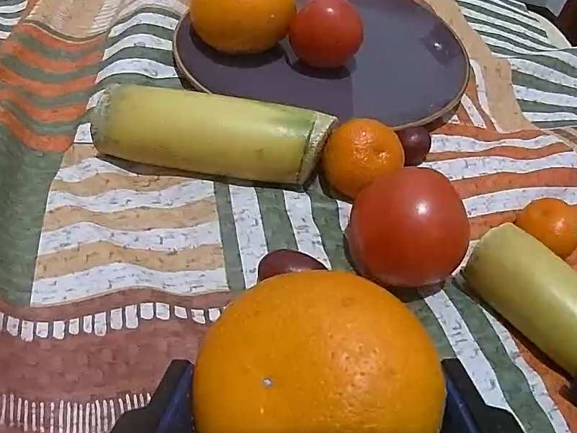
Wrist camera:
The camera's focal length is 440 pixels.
the tangerine observed depth:
22.7cm
the small tomato at pixel [325, 28] observed depth:
23.7cm
the small mandarin observed depth:
18.9cm
the large tomato at pixel [408, 227] observed depth:
15.8cm
the purple plate observed depth:
26.9cm
true width of the large tomato at pixel [408, 227]:
4.9cm
